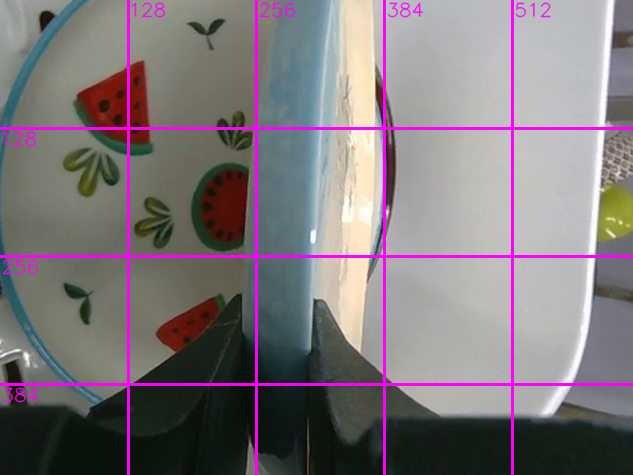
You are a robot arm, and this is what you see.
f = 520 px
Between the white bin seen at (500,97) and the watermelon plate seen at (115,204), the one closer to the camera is the watermelon plate.
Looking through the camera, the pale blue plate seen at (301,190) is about 9.9 cm away.
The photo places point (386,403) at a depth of 7.6 cm.
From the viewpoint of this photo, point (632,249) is 80.8 cm away.
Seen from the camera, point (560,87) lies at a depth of 28.6 cm.
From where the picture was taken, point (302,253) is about 10.0 cm away.
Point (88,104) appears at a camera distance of 18.9 cm.
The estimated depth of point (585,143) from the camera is 28.6 cm.
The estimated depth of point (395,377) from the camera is 30.0 cm.
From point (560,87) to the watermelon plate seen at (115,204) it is 24.1 cm.
